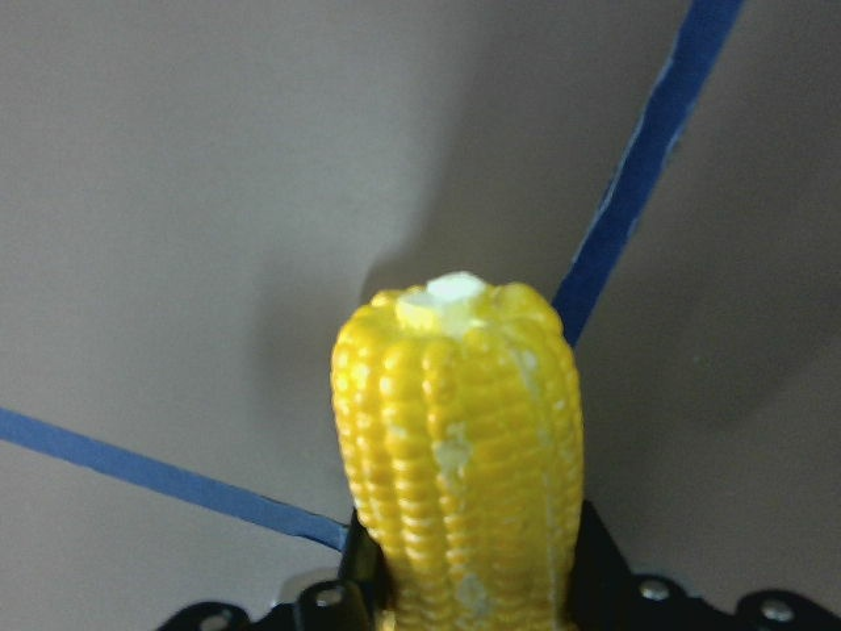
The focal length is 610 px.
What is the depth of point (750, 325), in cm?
14.8
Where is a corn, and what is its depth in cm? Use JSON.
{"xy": [456, 400], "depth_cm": 11.2}
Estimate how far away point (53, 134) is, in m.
0.141
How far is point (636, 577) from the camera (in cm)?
11.5
